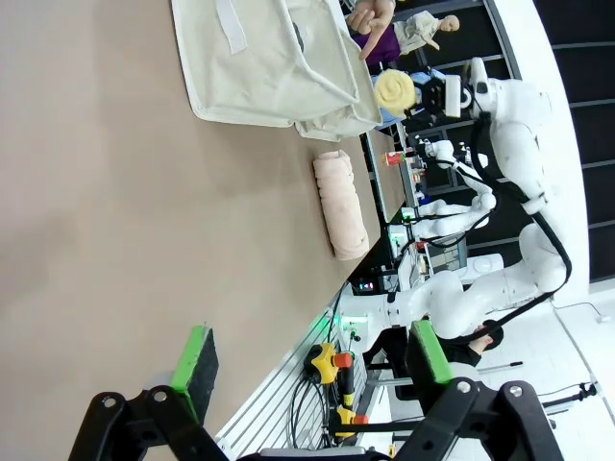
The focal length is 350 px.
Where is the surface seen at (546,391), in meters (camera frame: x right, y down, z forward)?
(2.085, 1.355, 2.314)

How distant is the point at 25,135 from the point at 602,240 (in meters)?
4.772

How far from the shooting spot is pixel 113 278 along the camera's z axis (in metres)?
0.240

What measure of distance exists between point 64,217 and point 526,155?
733 millimetres

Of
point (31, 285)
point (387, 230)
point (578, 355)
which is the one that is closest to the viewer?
point (31, 285)

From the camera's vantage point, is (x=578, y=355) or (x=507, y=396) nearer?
(x=507, y=396)

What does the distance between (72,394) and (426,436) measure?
0.226 m

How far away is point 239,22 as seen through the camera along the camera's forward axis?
0.313m

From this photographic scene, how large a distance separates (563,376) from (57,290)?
139.25 inches

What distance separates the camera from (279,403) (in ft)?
2.226

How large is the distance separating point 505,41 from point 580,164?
1701 mm

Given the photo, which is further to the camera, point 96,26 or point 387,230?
point 387,230

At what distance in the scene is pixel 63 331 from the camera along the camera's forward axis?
190 mm

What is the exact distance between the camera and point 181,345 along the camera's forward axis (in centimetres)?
29.4

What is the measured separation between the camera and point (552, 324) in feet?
10.283

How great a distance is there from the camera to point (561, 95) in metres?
3.019

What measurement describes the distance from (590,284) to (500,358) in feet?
5.548

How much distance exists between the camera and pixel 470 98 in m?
0.575

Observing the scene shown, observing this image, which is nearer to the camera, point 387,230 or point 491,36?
point 387,230

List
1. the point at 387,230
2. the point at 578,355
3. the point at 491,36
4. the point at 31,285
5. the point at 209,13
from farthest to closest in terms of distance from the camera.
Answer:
the point at 491,36 → the point at 578,355 → the point at 387,230 → the point at 209,13 → the point at 31,285

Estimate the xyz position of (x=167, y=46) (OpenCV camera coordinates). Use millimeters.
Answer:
(-155, -211, 327)

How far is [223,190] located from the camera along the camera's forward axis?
0.397 m

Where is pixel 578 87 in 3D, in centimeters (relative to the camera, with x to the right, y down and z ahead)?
(316.4, -172.5, 289.6)
